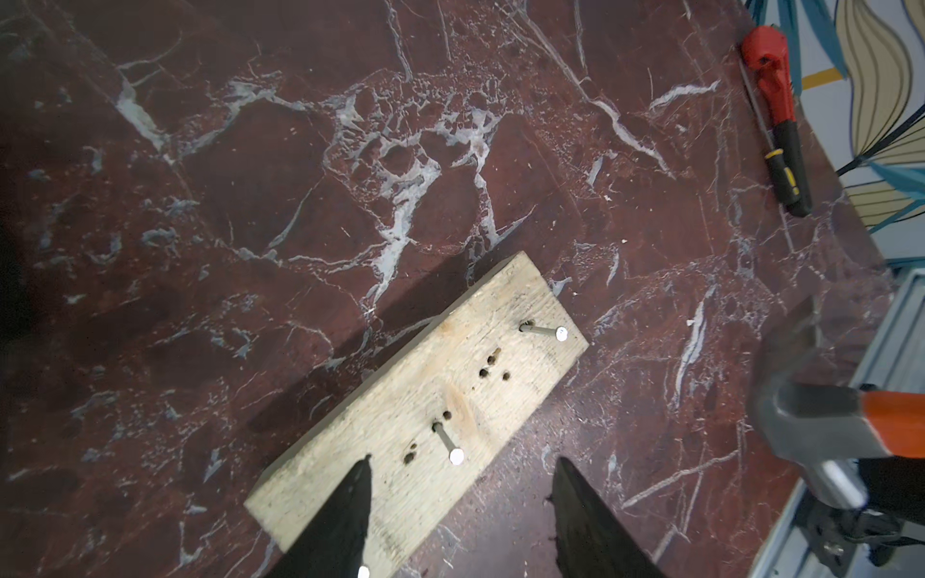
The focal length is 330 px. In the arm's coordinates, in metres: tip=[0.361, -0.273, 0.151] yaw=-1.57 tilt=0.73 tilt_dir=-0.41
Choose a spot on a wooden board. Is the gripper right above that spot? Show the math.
Wooden board: pixel (429, 382)
Going straight down, the gripper lands at: (406, 415)
Gap right in the image ≈ 0.012 m
Gap up in the image ≈ 0.017 m
Image right, in the arm's axes = (cos(yaw), sin(yaw)) = (cos(-1.57), sin(-1.57)) = (0.001, -1.000)
Image up, in the arm's axes = (-sin(yaw), cos(yaw)) = (1.000, 0.001)
Move = gap right × image right + gap up × image up = 0.012 × (0.001, -1.000) + 0.017 × (1.000, 0.001) = (0.017, -0.012) m
Goal = tip + move = (0.361, -0.273) + (0.017, -0.012) = (0.378, -0.285) m
Distance to move = √(0.017² + (-0.012)²) = 0.021 m
Lined up (within 0.02 m)? 0.021 ≥ 0.02, so no
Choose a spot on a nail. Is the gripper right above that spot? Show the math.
Nail: pixel (560, 332)
Going straight down, the gripper lands at: (406, 415)
Gap right in the image ≈ 0.086 m
Gap up in the image ≈ 0.044 m
Image right, in the arm's axes = (cos(yaw), sin(yaw)) = (cos(-1.57), sin(-1.57)) = (0.001, -1.000)
Image up, in the arm's axes = (-sin(yaw), cos(yaw)) = (1.000, 0.001)
Move = gap right × image right + gap up × image up = 0.086 × (0.001, -1.000) + 0.044 × (1.000, 0.001) = (0.044, -0.086) m
Goal = tip + move = (0.361, -0.273) + (0.044, -0.086) = (0.405, -0.359) m
Distance to move = √(0.044² + (-0.086)²) = 0.097 m
Lined up (within 0.02 m)? 0.097 ≥ 0.02, so no
